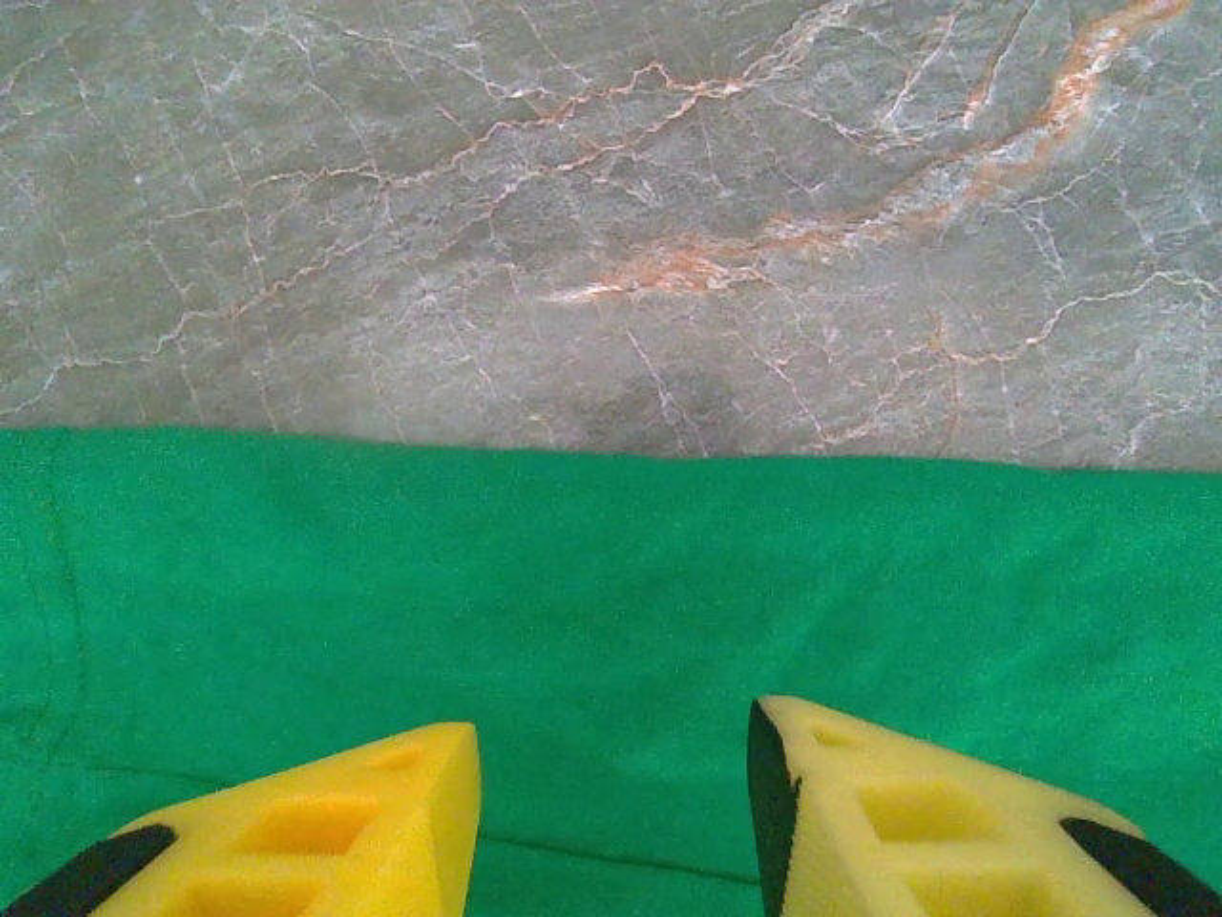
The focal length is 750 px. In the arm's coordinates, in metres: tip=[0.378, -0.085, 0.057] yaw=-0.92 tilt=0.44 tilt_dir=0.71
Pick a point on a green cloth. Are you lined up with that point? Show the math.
Green cloth: at (231, 610)
Spot straight below the gripper: (619, 656)
Gap right in the image ≈ -0.069 m
Gap up in the image ≈ 0.009 m
Image right, in the arm's axes = (cos(yaw), sin(yaw)) = (cos(-0.92), sin(-0.92)) = (0.606, -0.796)
Image up, in the arm's axes = (-sin(yaw), cos(yaw)) = (0.796, 0.606)
Move = gap right × image right + gap up × image up = -0.069 × (0.606, -0.796) + 0.009 × (0.796, 0.606) = (-0.035, 0.060) m
Target = tip + move = (0.378, -0.085) + (-0.035, 0.060) = (0.343, -0.025) m
Length of the move = √((-0.035)² + 0.060²) = 0.069 m
Lined up (within 0.02 m)? 0.069 ≥ 0.02, so no
